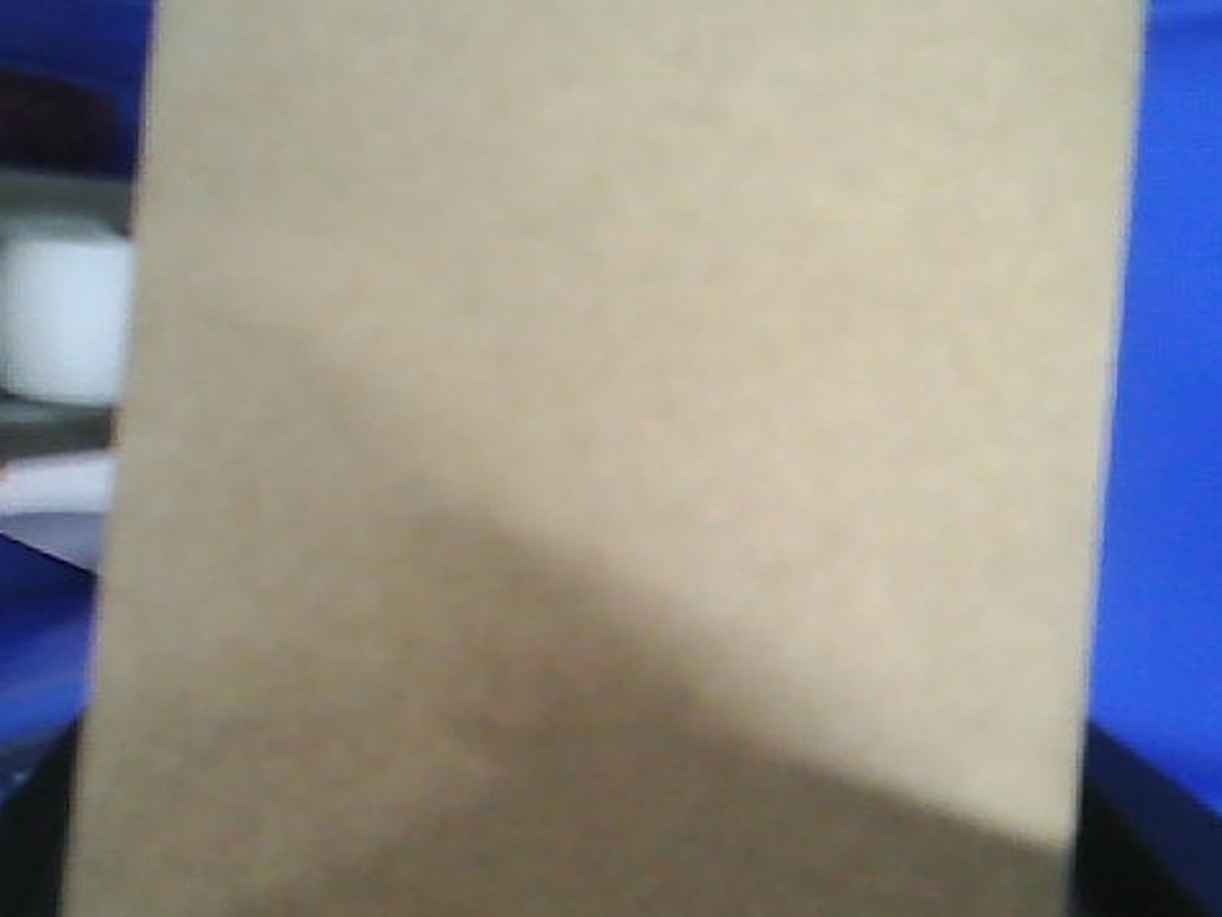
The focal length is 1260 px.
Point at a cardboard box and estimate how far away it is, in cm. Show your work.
Pixel: (613, 393)
Endpoints: (126, 399), (1099, 483)
Size in pixels = √((1099 − 126)² + (483 − 399)²) = 977 px
Real size ≈ 5.9 cm
Depth = focal length × real size ÷ size in pixels = 1260 × 5.9 ÷ 977 = 7.6 cm
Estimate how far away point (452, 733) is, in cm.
7.6
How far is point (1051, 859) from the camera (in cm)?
7.6
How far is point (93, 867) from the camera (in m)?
0.077
